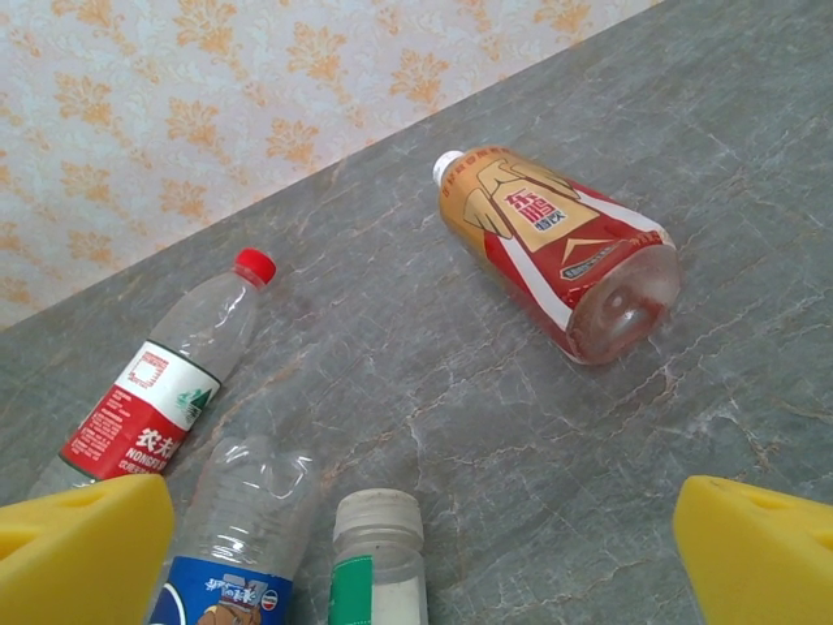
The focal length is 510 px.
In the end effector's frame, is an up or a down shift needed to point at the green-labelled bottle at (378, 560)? Down
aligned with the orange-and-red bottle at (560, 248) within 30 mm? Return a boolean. False
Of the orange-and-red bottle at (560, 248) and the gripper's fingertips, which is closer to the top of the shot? The orange-and-red bottle at (560, 248)
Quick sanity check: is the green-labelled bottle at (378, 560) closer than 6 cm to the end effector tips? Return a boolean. False
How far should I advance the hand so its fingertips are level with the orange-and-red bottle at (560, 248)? Roughly 16.0 cm
